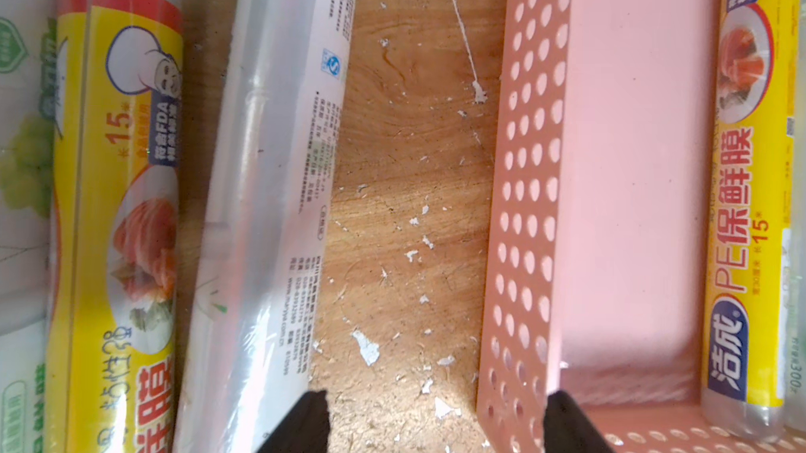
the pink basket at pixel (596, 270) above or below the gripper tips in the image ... above
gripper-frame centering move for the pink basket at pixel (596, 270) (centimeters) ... right 10.1 and down 6.4
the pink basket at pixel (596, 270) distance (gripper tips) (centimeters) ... 17.7
